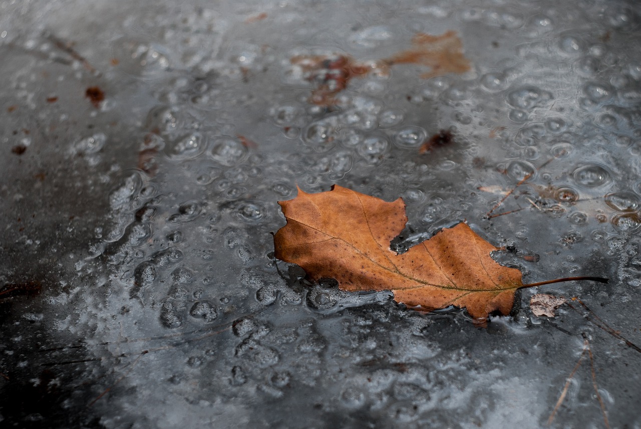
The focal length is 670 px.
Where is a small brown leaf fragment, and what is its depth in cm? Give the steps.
Location: (434, 54)
Edge pixels: (388, 59), (466, 58)
Span in the image = √((466 − 388)² + (59 − 58)²) = 78 px
Actual span ≈ 4.8 cm
Distance = focal length × actual span / span in the image = 670 × 4.8 / 78 = 41.2 cm
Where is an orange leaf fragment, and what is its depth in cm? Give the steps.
Location: (372, 263)
Edge pixels: (287, 220), (514, 291)
Span in the image = √((514 − 287)² + (291 − 220)²) = 238 px
Actual span ≈ 10.8 cm
Distance = focal length × actual span / span in the image = 670 × 10.8 / 238 = 30.4 cm
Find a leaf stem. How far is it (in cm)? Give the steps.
Location: (567, 280)
Edge pixels: (523, 285), (606, 279)
Span in the image = √((606 − 523)² + (285 − 279)²) = 83 px
Actual span ≈ 3.8 cm
Distance = focal length × actual span / span in the image = 670 × 3.8 / 83 = 30.7 cm
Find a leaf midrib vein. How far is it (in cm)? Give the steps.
Location: (388, 270)
Edge pixels: (288, 220), (519, 287)
Span in the image = √((519 − 288)² + (287 − 220)²) = 241 px
Actual span ≈ 10.8 cm
Distance = focal length × actual span / span in the image = 670 × 10.8 / 241 = 30.0 cm
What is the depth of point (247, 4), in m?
0.451
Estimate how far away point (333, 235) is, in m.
0.305
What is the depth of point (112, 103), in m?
0.395
